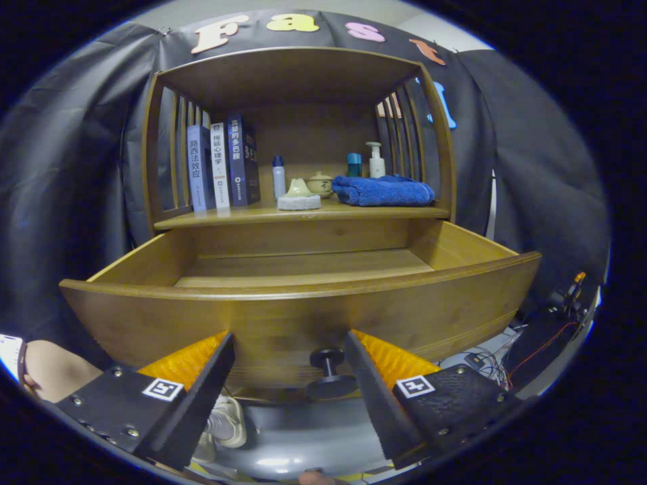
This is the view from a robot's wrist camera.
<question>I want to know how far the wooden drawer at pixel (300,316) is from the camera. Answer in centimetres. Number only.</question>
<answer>13.5</answer>
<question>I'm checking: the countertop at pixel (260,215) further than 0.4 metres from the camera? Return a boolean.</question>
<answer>False</answer>
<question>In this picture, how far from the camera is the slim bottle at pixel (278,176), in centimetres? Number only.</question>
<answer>53.8</answer>
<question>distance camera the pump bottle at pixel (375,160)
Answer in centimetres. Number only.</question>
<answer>57.2</answer>
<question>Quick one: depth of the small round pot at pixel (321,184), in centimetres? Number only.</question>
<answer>54.1</answer>
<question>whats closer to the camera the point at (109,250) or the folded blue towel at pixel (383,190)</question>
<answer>folded blue towel at pixel (383,190)</answer>
